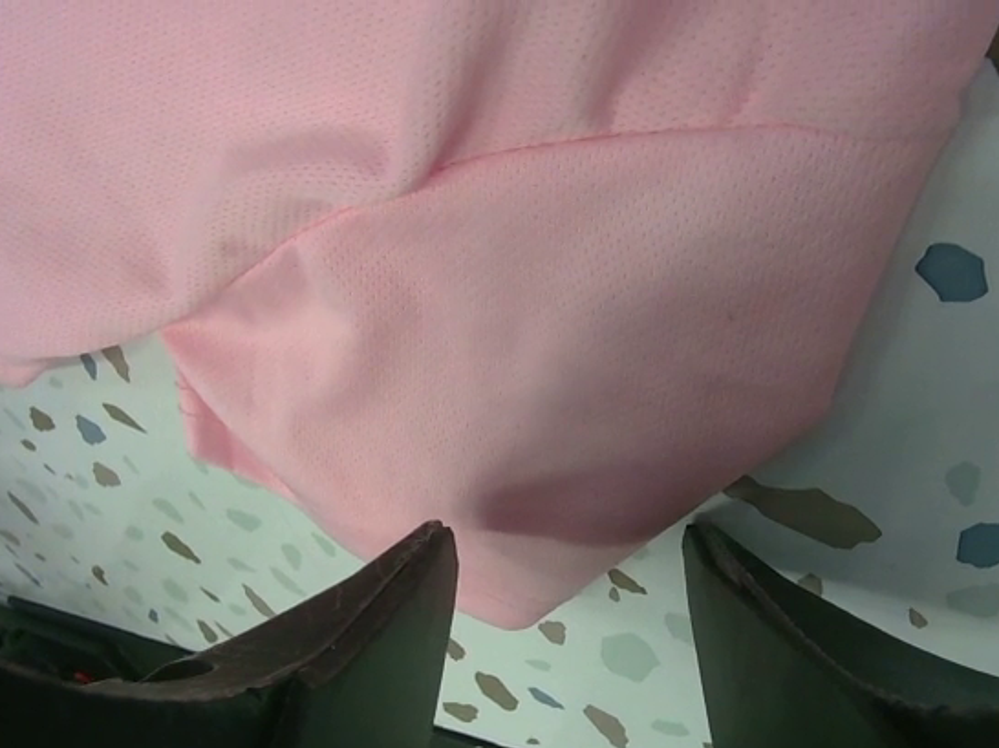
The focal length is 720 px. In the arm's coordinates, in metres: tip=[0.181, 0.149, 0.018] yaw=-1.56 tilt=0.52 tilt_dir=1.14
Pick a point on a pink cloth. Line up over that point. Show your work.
Pink cloth: at (513, 273)
Spot straight below the gripper: (568, 534)
Error right in the image ~ -0.013 m
Error up in the image ~ 0.053 m
Image right, in the arm's axes = (cos(yaw), sin(yaw)) = (cos(-1.56), sin(-1.56)) = (0.011, -1.000)
Image up, in the arm's axes = (-sin(yaw), cos(yaw)) = (1.000, 0.011)
Move = error right * image right + error up * image up = -0.013 * (0.011, -1.000) + 0.053 * (1.000, 0.011) = (0.053, 0.014) m
New position = tip + move = (0.181, 0.149) + (0.053, 0.014) = (0.234, 0.163) m
Length of the move = sqrt(0.053**2 + 0.014**2) = 0.055 m
Lined up already (within 0.02 m)? 0.055 >= 0.02, so no
